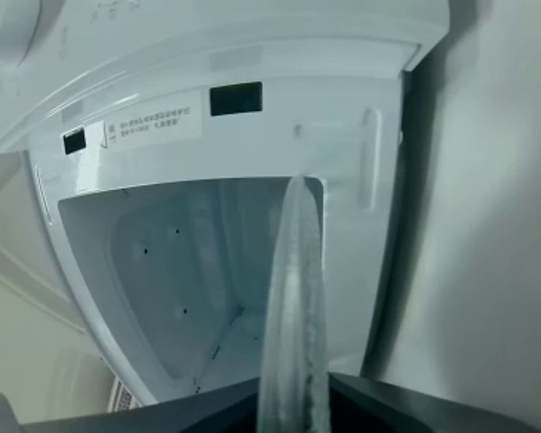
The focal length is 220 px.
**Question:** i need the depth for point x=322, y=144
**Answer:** It's roughly 8.7 cm from the lens.

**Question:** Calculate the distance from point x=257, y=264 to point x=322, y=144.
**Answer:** roughly 33.9 cm

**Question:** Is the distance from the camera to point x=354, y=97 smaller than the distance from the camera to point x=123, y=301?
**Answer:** yes

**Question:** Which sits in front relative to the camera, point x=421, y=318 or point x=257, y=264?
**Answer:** Point x=421, y=318, it seems.

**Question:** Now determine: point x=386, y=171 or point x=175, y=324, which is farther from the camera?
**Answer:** Point x=175, y=324 is the more distant one.

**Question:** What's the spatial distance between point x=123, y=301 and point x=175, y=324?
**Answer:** Approximately 11.5 cm.

